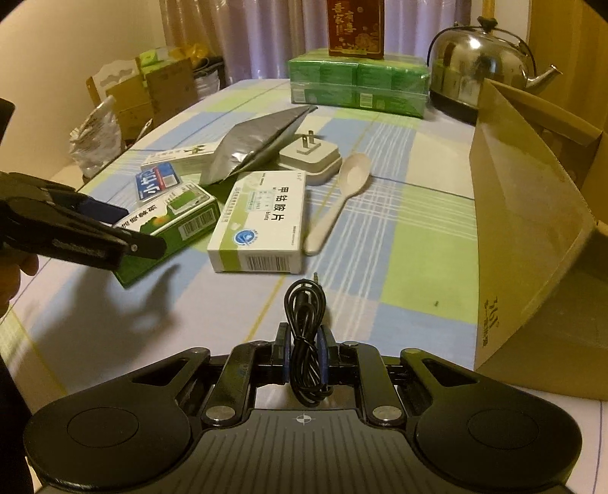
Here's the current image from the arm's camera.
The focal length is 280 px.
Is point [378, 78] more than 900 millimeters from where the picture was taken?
No.
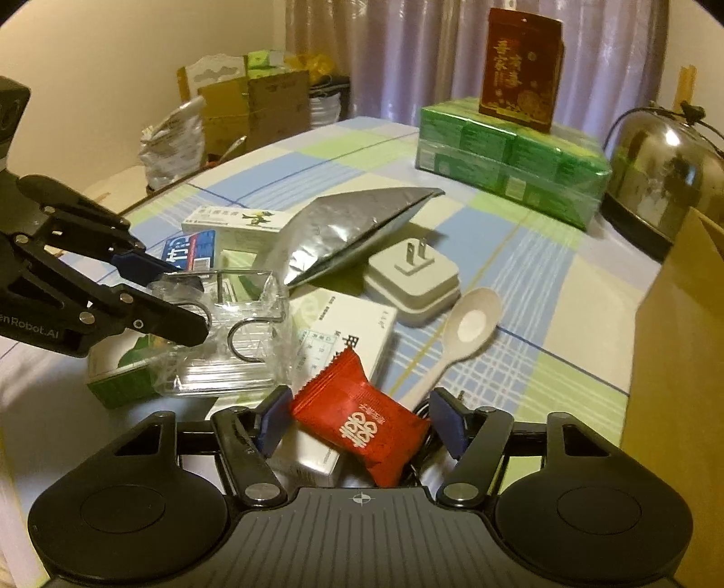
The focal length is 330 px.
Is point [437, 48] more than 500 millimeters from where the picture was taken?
Yes.
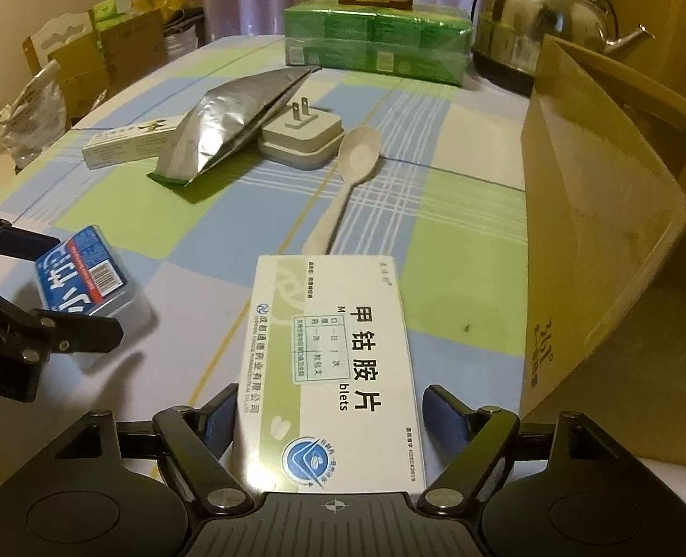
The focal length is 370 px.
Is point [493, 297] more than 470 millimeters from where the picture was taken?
No.
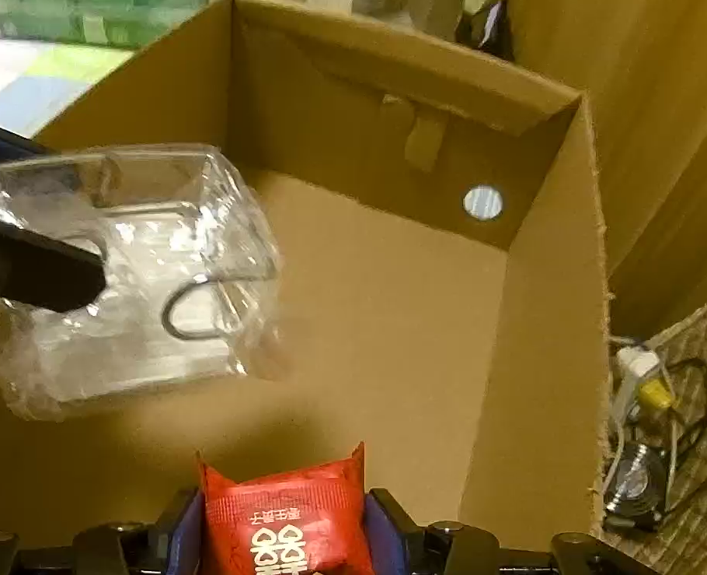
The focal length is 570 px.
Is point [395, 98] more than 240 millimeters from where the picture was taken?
Yes.
